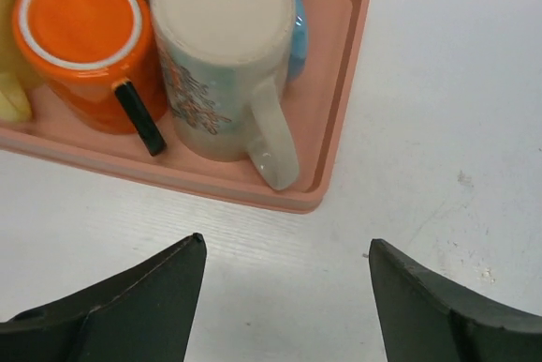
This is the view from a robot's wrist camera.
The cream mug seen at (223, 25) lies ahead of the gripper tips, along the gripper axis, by 4 in.
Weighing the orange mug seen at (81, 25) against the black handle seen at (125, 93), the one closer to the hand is the black handle.
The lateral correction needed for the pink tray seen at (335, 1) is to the right.
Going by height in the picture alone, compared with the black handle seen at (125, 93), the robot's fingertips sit lower.
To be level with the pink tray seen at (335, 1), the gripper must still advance 12 in.
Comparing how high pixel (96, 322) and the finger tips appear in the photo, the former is lower.
